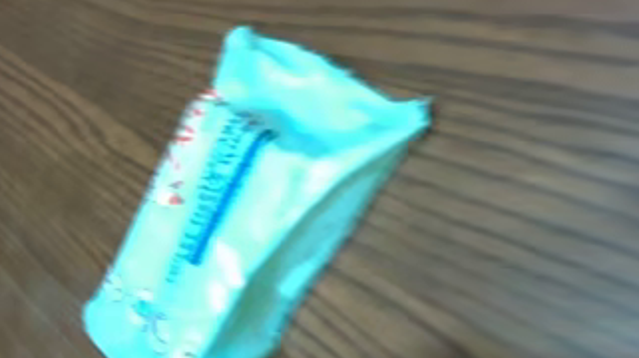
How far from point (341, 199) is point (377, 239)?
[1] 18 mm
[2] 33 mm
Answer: 1
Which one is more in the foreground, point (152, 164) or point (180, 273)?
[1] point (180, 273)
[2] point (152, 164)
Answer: 1
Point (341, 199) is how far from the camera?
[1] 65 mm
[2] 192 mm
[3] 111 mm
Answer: 2
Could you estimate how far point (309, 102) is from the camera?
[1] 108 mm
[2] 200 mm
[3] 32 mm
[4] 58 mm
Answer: 2
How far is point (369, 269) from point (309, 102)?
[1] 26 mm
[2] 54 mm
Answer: 2
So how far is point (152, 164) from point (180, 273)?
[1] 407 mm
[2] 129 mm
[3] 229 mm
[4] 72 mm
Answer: 4
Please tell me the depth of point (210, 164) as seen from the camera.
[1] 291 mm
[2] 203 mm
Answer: 2
